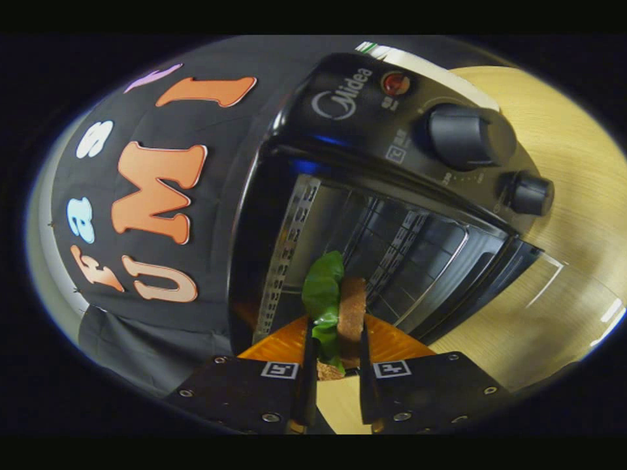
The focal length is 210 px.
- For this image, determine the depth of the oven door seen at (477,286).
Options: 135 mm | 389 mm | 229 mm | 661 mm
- 135 mm
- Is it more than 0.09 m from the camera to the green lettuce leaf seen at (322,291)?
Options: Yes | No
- Yes
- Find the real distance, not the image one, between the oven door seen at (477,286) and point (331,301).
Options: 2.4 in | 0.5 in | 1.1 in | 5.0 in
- 5.0 in
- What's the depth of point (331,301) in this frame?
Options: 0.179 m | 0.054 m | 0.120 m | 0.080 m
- 0.120 m
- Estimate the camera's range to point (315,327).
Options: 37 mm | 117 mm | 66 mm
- 117 mm
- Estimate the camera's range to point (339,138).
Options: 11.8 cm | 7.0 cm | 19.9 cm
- 7.0 cm
